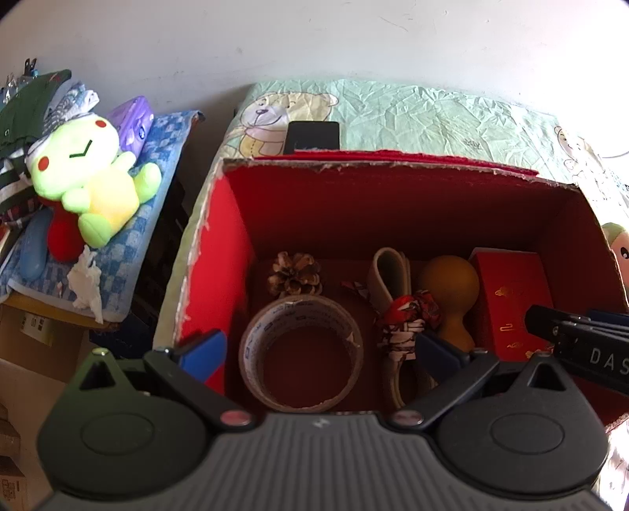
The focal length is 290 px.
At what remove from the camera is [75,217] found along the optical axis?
0.906 ft

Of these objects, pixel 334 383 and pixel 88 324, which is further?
pixel 88 324

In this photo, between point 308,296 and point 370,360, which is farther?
point 370,360

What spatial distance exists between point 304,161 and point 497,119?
0.477 meters

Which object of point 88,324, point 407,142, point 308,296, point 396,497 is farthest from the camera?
point 407,142

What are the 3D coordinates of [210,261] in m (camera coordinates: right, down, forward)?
(-0.066, 0.000, 0.163)

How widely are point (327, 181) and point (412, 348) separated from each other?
0.429ft

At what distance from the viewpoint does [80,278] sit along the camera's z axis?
26.4 cm

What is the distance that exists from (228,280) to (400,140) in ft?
1.052

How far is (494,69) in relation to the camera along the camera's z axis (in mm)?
422

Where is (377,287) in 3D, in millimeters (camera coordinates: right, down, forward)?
(41, 19, 222)

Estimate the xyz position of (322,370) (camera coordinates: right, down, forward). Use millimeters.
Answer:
(-1, 90, 232)

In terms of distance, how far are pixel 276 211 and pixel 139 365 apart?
0.522 ft

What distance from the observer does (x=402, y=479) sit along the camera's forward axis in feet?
0.132

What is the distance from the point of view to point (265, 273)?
277 millimetres

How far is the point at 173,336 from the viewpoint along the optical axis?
118 mm

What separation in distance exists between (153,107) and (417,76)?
0.581 m

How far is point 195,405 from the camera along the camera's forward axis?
62mm

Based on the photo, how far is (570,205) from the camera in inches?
7.35

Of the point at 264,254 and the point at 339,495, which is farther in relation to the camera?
the point at 264,254

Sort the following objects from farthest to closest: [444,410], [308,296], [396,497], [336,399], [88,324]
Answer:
[88,324], [308,296], [336,399], [444,410], [396,497]

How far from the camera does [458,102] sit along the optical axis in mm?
458

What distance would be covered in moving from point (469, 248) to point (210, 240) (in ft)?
0.726
